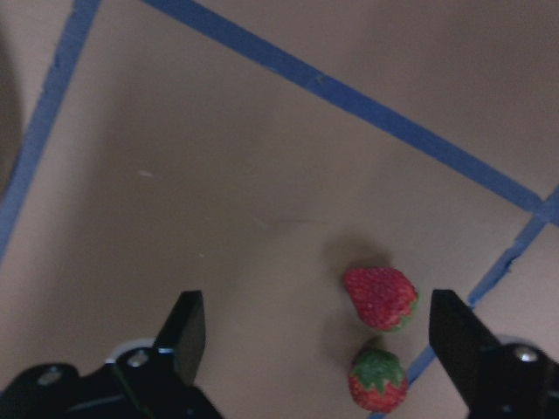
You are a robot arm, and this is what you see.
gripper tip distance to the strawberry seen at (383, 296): 50 millimetres
